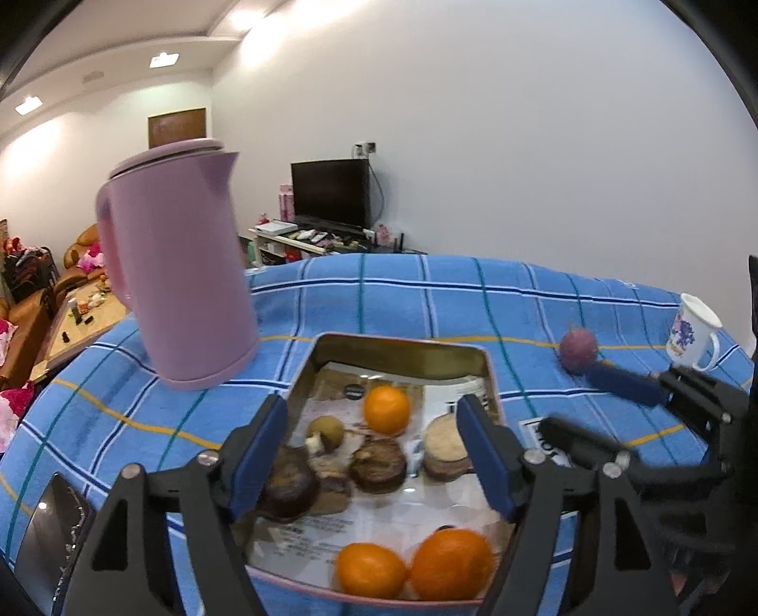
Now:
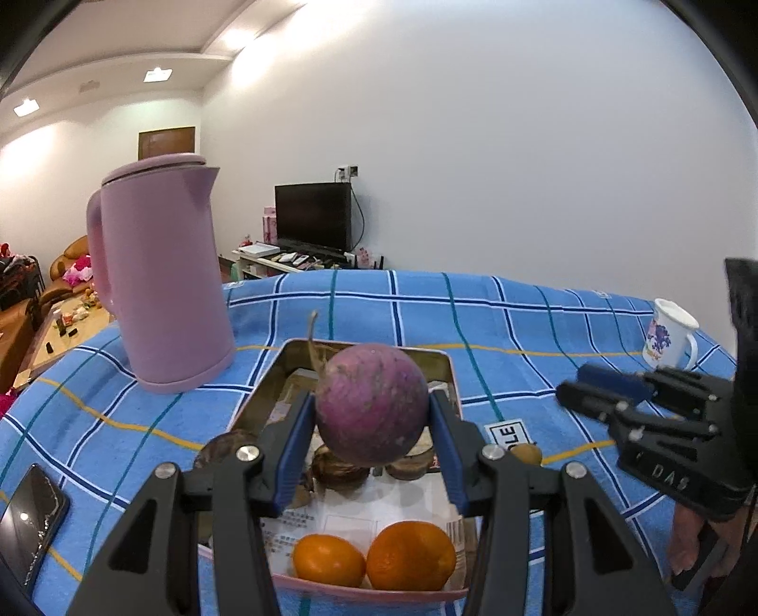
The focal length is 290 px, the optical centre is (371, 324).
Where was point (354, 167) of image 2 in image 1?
[372, 143]
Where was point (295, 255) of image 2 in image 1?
[313, 232]
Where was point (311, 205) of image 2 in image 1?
[328, 182]
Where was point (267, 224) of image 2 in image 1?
[284, 201]
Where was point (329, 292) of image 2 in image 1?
[357, 278]
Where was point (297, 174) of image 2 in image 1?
[314, 152]
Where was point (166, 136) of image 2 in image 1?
[176, 119]
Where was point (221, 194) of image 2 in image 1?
[237, 175]
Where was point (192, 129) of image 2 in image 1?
[203, 110]
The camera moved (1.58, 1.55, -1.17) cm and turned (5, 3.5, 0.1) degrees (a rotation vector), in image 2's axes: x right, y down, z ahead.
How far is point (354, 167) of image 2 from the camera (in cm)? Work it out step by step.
Match in image 1: (372, 143)
Lens distortion: too large to triangulate
Depth by eye ≈ 165.4 cm
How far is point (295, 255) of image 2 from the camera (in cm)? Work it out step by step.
Match in image 1: (313, 232)
Lens distortion: small
Without the rotation = (313, 232) rotated by (-5, -3.5, -0.1) degrees = (296, 258)
Parallax in y = 258 - 255 = 3 px, too small to triangulate
Depth by eye ≈ 197.9 cm
